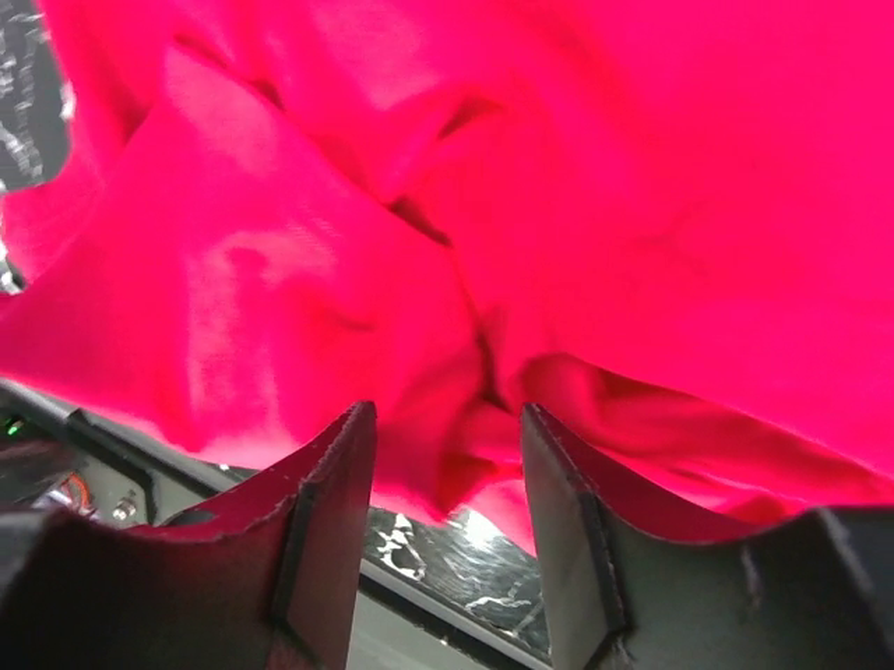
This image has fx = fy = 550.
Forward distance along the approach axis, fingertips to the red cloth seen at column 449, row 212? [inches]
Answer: About 2.3 inches, forward only.
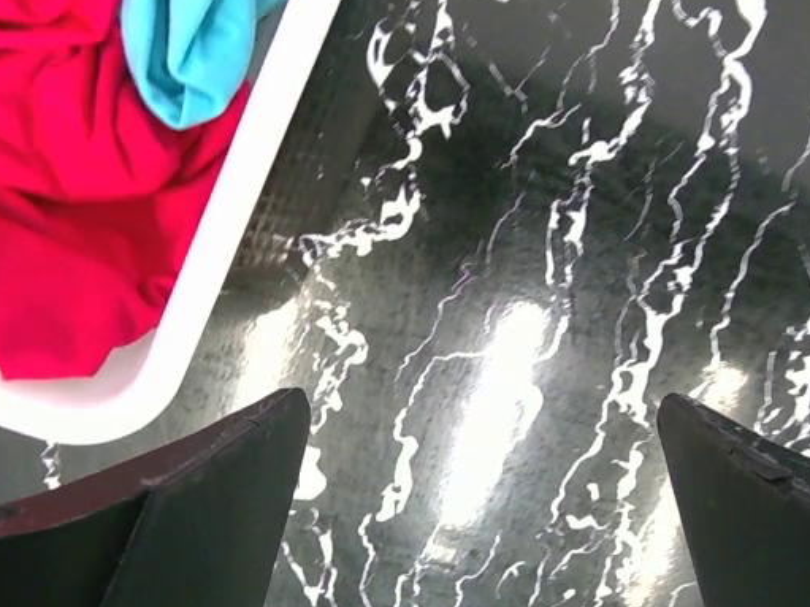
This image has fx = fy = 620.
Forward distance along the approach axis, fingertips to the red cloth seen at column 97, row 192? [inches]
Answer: About 4.7 inches, forward only.
